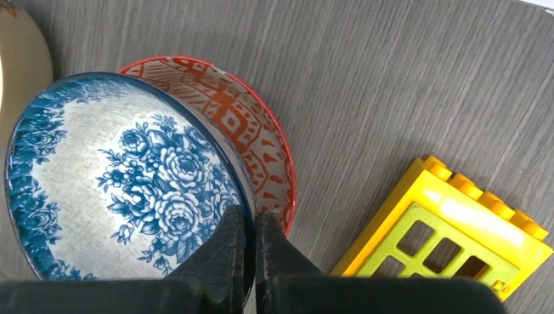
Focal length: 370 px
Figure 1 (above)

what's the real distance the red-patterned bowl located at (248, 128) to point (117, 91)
roughly 56 millimeters
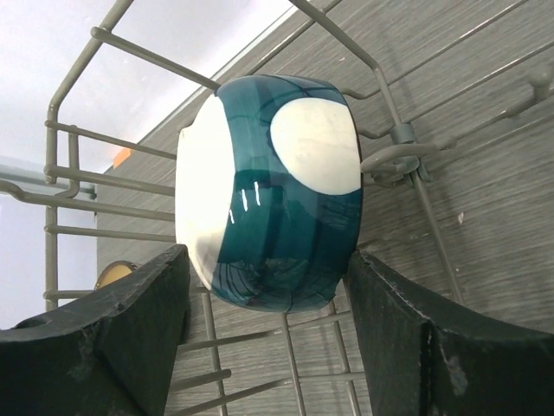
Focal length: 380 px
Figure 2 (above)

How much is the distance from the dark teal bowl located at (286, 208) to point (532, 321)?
roughly 137 millimeters
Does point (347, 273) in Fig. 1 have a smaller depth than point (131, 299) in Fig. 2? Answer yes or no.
no
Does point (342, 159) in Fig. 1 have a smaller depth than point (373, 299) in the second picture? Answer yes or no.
no
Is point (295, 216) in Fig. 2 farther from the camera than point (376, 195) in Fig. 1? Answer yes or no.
no
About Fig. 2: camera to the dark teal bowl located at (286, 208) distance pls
roughly 127 millimeters
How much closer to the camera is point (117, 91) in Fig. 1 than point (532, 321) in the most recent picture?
29 millimeters
